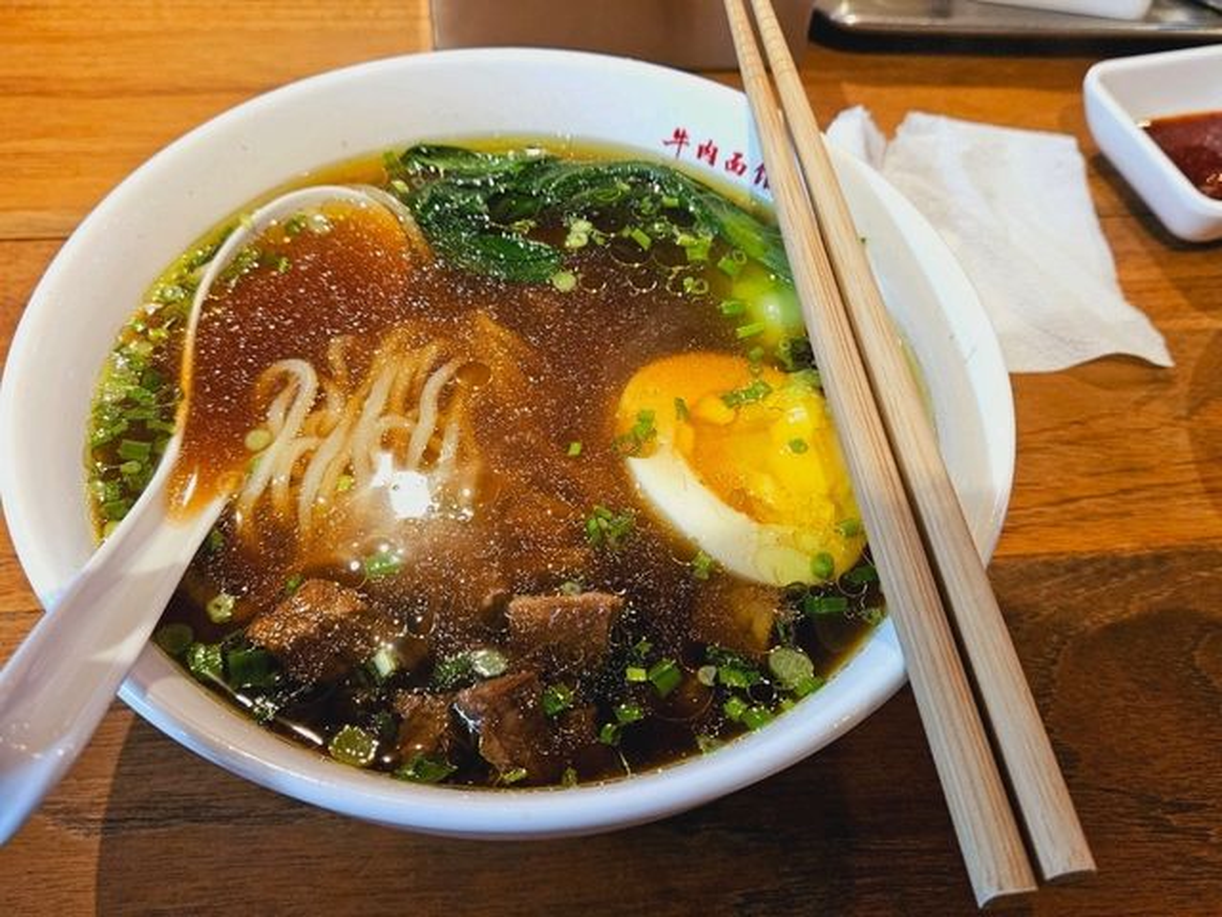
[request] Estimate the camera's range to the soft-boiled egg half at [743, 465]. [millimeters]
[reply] Approx. 288 millimeters.
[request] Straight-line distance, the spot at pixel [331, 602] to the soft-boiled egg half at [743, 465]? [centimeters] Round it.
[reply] Approx. 8 centimeters.
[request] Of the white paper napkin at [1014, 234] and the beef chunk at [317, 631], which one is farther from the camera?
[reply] The white paper napkin.
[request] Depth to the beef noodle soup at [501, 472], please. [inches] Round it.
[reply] Approx. 11 inches.
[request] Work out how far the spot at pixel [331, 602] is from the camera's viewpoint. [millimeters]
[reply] Approx. 260 millimeters.
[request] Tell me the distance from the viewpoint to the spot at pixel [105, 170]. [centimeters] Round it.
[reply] Approx. 35 centimeters.
